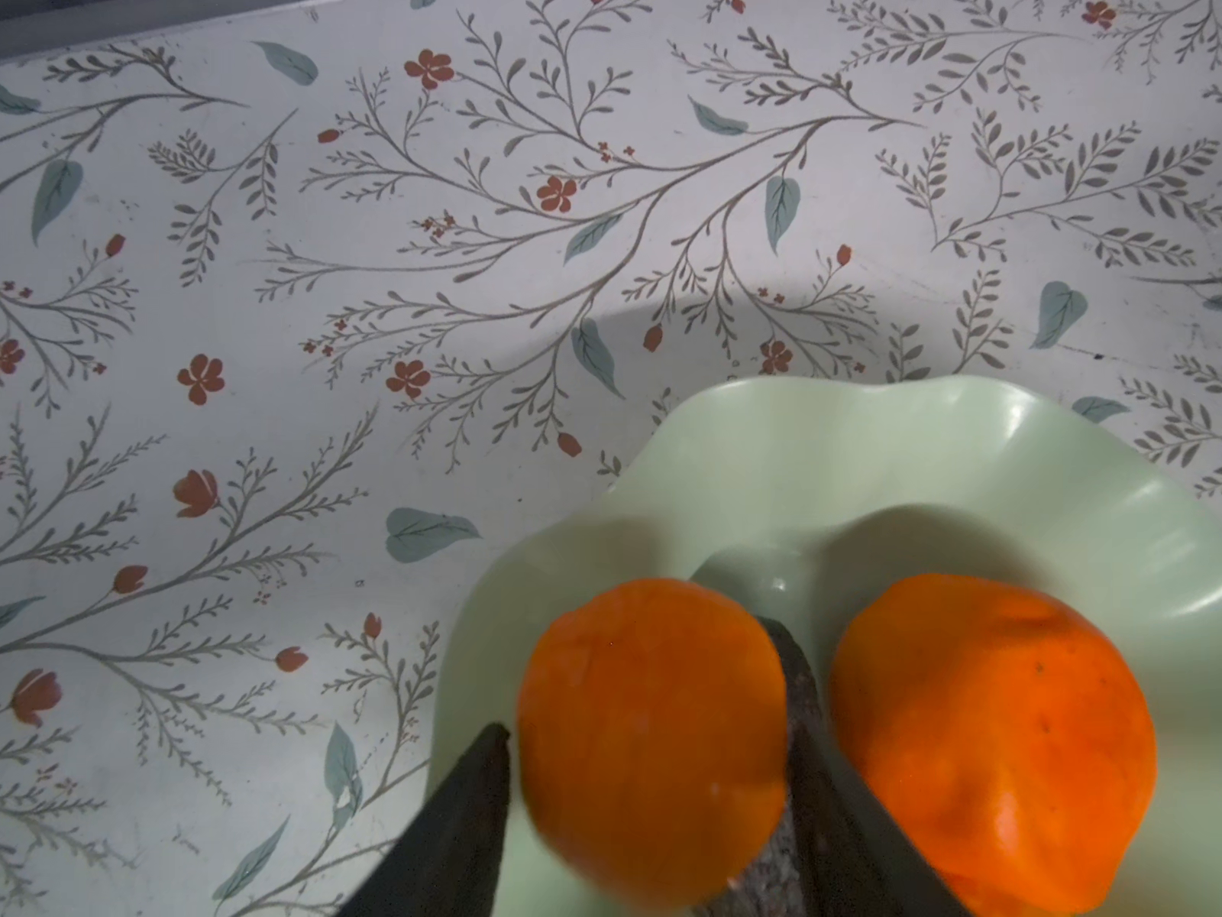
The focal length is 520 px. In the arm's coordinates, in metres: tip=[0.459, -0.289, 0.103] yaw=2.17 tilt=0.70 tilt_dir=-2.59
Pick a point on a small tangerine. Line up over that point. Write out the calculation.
Small tangerine: pixel (651, 747)
Going straight down, the gripper lands at: (643, 754)
Gap right in the image ≈ 0.001 m
Gap up in the image ≈ 0.004 m
Image right, in the arm's axes = (cos(yaw), sin(yaw)) = (cos(2.17), sin(2.17)) = (-0.564, 0.826)
Image up, in the arm's axes = (-sin(yaw), cos(yaw)) = (-0.826, -0.564)
Move = gap right · image right + gap up · image up = 0.001 · (-0.564, 0.826) + 0.004 · (-0.826, -0.564) = (-0.004, -0.001) m
Goal = tip + move = (0.459, -0.289) + (-0.004, -0.001) = (0.455, -0.290) m
Distance to move = √((-0.004)² + (-0.001)²) = 0.004 m
Lined up already (within 0.02 m)? 0.004 < 0.02, so yes
